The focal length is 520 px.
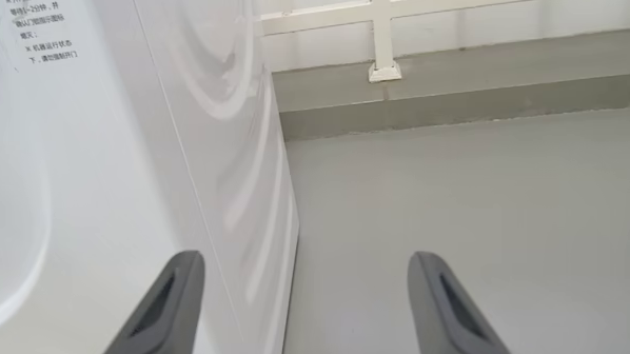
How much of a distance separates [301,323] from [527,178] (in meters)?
0.51

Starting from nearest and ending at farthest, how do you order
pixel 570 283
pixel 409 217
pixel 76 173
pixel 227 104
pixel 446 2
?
pixel 76 173
pixel 227 104
pixel 570 283
pixel 409 217
pixel 446 2

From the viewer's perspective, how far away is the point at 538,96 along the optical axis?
1143 millimetres

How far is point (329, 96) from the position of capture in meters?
1.24

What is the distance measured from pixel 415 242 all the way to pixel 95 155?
0.61m

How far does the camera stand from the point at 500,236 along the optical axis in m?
0.83

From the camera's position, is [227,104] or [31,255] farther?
[227,104]

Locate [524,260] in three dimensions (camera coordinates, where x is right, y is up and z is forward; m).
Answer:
(0.307, -0.125, 0.772)

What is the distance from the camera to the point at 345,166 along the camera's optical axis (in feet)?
3.58

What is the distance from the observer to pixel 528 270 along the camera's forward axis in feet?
2.48

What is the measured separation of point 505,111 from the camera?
3.835ft

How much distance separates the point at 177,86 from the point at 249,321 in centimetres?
25.4

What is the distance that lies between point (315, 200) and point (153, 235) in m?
0.65

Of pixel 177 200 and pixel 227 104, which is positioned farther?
pixel 227 104

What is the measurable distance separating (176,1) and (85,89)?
134 mm

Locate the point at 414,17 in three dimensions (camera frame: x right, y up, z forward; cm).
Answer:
(23.8, 38.4, 131.1)

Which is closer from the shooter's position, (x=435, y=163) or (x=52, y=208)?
(x=52, y=208)

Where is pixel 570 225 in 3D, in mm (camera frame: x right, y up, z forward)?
(399, -78, 826)

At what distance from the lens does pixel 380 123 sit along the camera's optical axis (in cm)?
120.3

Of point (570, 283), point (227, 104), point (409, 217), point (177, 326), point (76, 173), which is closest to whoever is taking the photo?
point (177, 326)

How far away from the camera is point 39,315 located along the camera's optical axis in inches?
16.05

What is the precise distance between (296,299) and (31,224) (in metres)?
0.46

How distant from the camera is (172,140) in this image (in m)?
0.37
